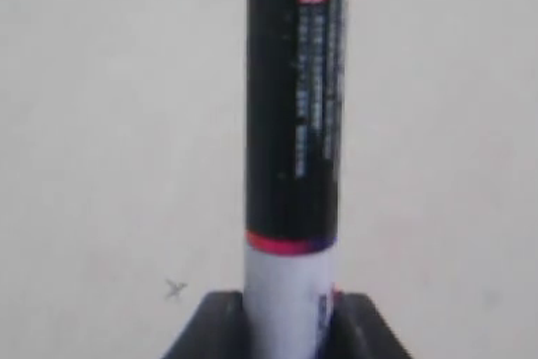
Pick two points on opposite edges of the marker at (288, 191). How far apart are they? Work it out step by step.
Physical span ≈ 1.3 cm
Edges: (245, 191), (338, 192)
Apparent span = √((338 - 245)² + (192 - 191)²) = 93 px
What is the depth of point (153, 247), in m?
0.24
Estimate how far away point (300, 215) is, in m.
0.09
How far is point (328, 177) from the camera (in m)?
0.09
